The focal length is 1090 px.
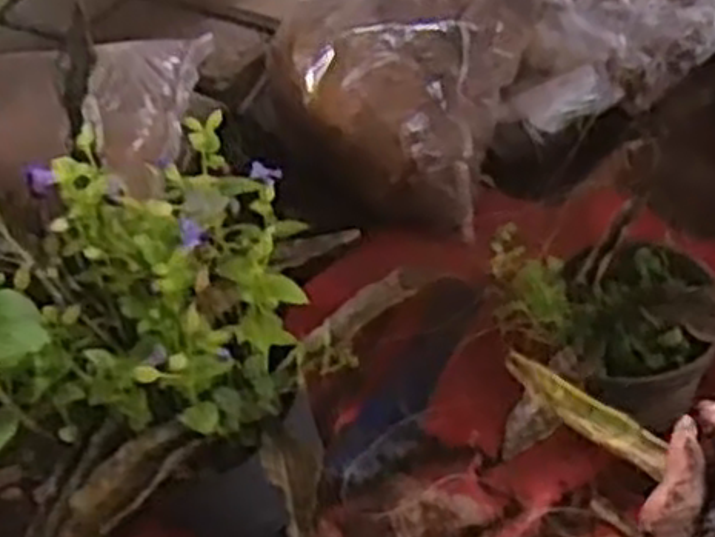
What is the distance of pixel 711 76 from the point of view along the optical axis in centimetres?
111.5

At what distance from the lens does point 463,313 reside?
2.831 feet

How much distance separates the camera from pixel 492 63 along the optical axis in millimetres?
1001

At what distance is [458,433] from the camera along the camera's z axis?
0.816m

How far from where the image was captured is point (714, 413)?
0.332m

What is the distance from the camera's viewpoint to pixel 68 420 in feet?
2.261

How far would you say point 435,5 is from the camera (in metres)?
0.962

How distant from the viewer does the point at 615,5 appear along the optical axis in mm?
1118

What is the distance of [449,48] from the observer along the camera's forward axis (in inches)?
38.40

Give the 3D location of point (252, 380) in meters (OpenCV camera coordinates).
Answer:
(-0.062, 0.069, 0.685)

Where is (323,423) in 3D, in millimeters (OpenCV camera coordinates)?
(-24, 121, 864)
